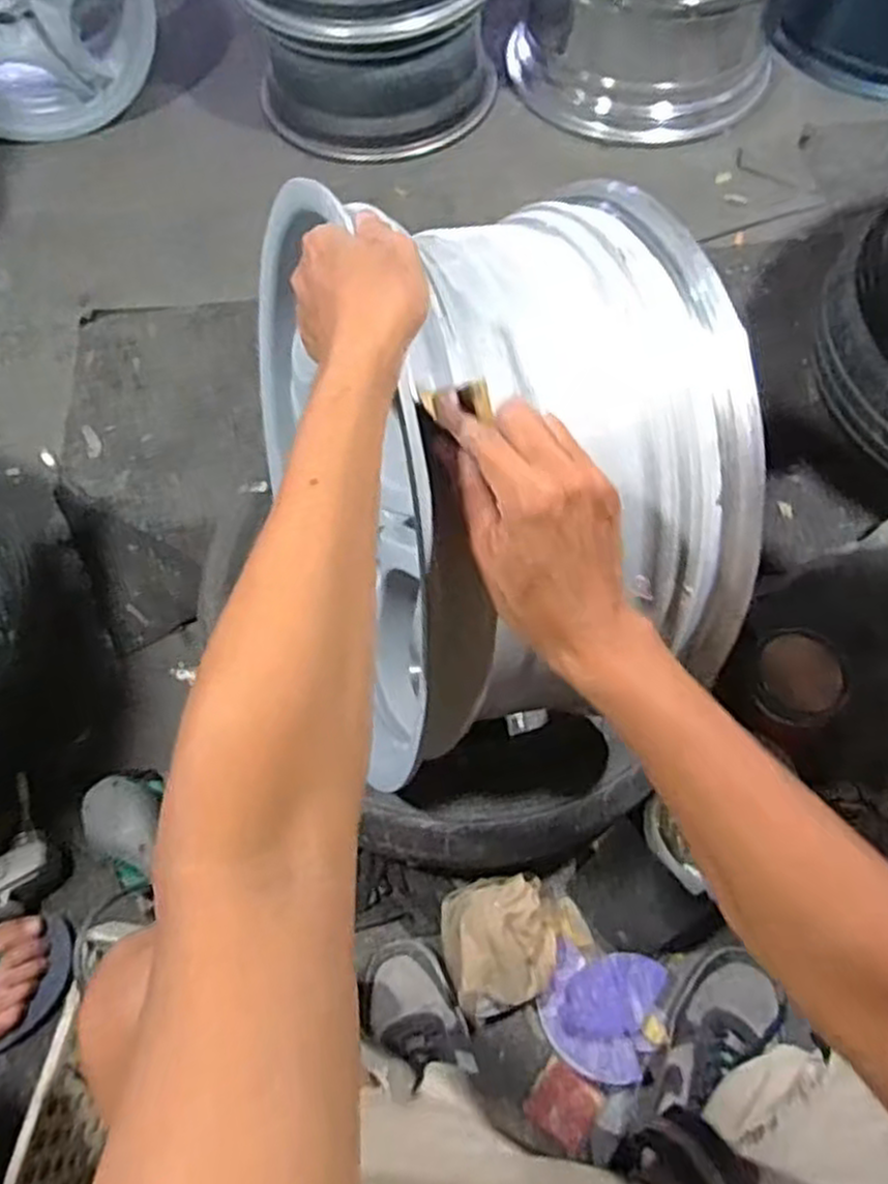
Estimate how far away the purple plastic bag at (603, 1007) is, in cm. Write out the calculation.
Endpoints: (605, 953), (605, 1087)
True size ≈ 12.9 cm
Apparent size = 1087 − 953 = 134 px
Focal length ≈ 790 px
Distance = focal length × true size ÷ apparent size = 790 × 12.9 ÷ 134 = 76.1 cm
